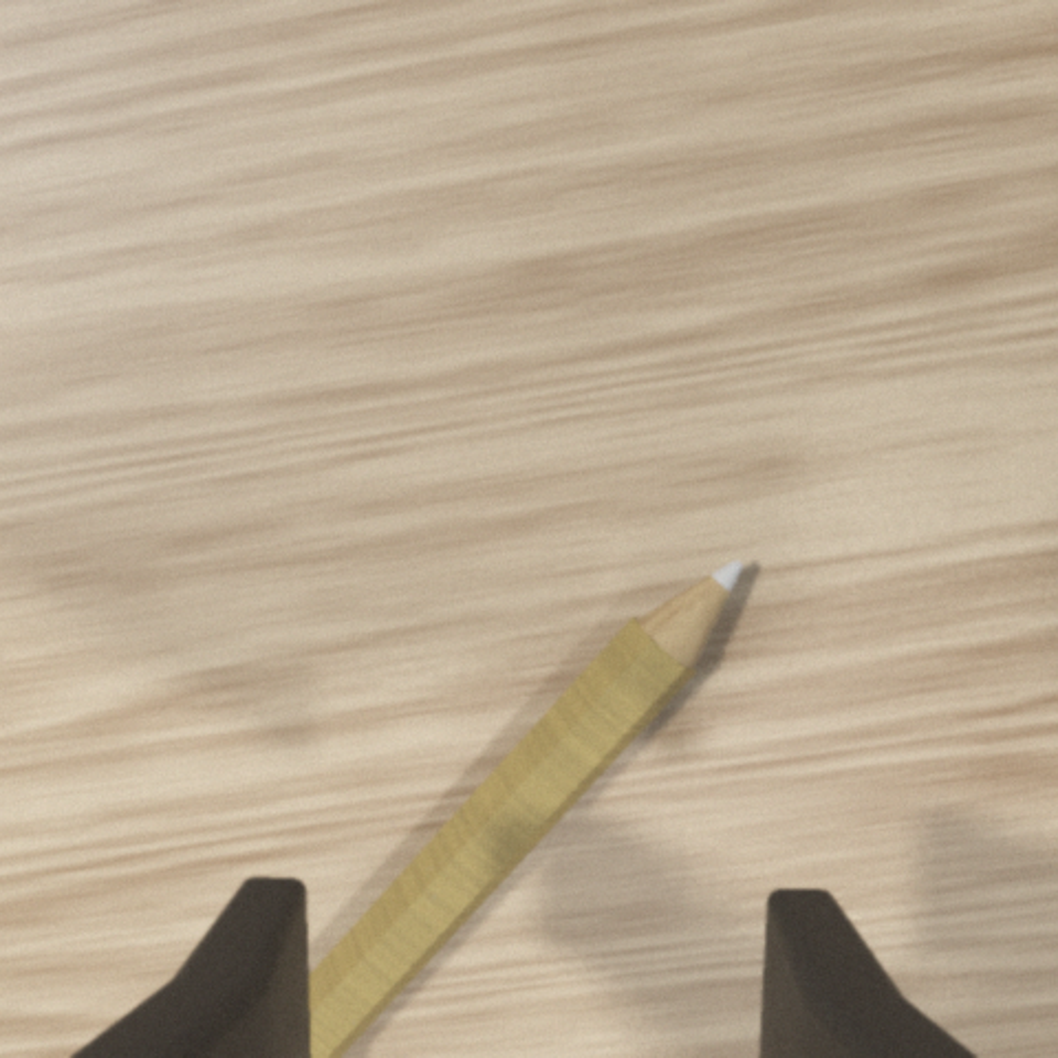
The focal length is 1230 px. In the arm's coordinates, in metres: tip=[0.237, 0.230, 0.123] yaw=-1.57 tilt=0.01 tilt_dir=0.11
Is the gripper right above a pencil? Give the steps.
Pencil: at (512, 812)
Where the gripper would land: (536, 820)
Offset right in the picture ≈ -0.003 m
Offset up in the picture ≈ 0.001 m
Picture right, in the arm's axes = (cos(yaw), sin(yaw)) = (cos(-1.57), sin(-1.57)) = (0.001, -1.000)
Picture up, in the arm's axes = (-sin(yaw), cos(yaw)) = (1.000, 0.001)
Move = offset right * picture right + offset up * picture up = -0.003 * (0.001, -1.000) + 0.001 * (1.000, 0.001) = (0.001, 0.003) m
New position = tip + move = (0.237, 0.230) + (0.001, 0.003) = (0.238, 0.233) m
Distance to move = sqrt(0.001^2 + 0.003^2) = 0.003 m
Lined up (within 0.02 m)? 0.003 < 0.02, so yes
